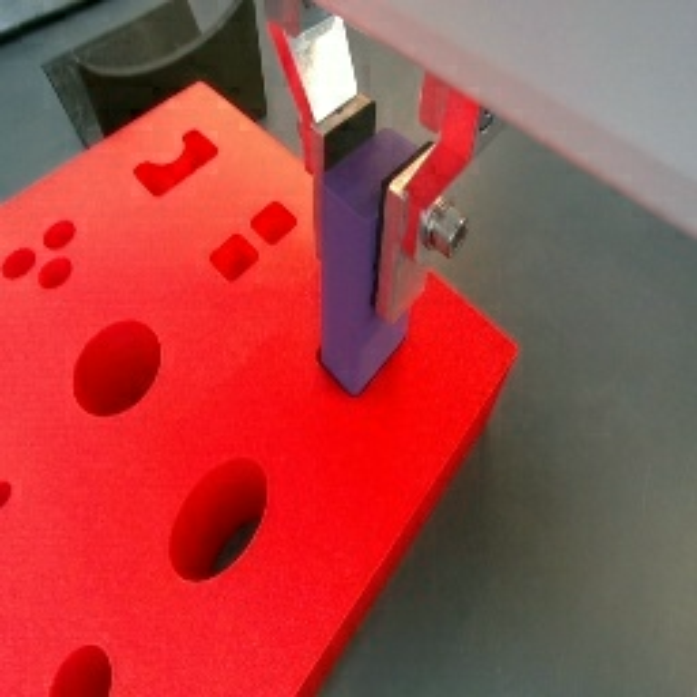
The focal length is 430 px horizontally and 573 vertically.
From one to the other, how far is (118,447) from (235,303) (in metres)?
0.064

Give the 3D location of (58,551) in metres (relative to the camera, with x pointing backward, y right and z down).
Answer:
(-0.142, -0.095, 0.050)

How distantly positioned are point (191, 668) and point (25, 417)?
0.329ft

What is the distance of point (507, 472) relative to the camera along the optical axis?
20.7 centimetres

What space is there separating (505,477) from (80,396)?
0.192m

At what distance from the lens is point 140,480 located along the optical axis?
6.01 inches

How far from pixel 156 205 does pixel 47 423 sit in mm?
96

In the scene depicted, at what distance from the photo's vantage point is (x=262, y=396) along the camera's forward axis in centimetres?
16.8

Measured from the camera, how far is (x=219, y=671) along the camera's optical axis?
0.417 ft

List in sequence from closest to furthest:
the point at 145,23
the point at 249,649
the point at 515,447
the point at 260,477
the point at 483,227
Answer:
the point at 249,649 → the point at 260,477 → the point at 515,447 → the point at 483,227 → the point at 145,23

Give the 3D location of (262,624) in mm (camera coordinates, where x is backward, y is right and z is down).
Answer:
(-133, -24, 64)

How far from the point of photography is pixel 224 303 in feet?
0.620

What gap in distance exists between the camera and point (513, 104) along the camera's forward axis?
67 millimetres

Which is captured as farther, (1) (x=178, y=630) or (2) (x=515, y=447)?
(2) (x=515, y=447)

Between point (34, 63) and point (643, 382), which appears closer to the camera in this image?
point (643, 382)

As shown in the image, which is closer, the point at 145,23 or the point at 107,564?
the point at 107,564

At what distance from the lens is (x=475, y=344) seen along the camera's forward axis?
0.181 m

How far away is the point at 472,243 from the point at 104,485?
0.227 m

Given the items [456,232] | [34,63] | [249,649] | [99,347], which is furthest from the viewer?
[34,63]

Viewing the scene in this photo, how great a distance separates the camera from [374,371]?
0.170 meters

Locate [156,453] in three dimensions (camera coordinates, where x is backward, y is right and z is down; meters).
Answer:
(-0.158, -0.068, 0.028)

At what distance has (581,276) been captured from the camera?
0.263 m

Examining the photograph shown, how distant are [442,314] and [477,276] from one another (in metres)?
0.088
